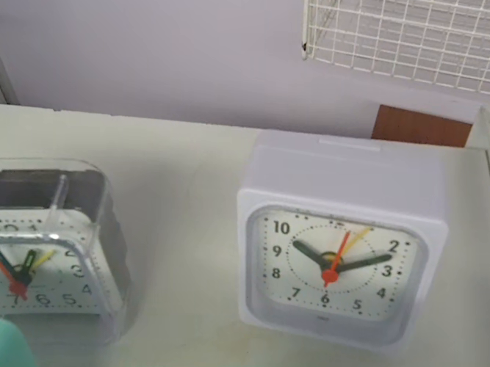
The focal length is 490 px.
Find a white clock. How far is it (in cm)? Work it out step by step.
Pixel: (340, 203)
Endpoints: (238, 232), (442, 251)
Size in pixels = √((442 - 238)² + (251 - 232)²) = 205 px
True size ≈ 5.9 cm
Distance from the camera = focal length · true size / size in pixels = 490 · 5.9 / 205 = 14.1 cm
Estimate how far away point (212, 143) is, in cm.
24.5
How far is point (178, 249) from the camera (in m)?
0.205
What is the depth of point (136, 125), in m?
0.253
